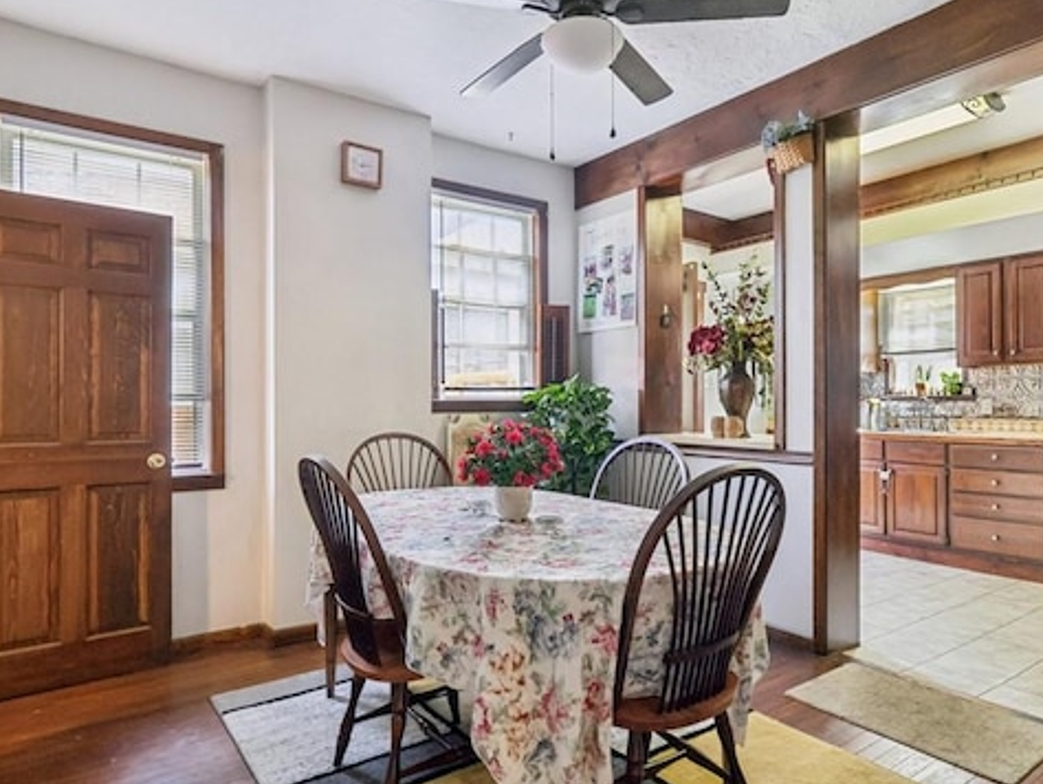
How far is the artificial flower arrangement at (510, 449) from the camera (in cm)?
226.8
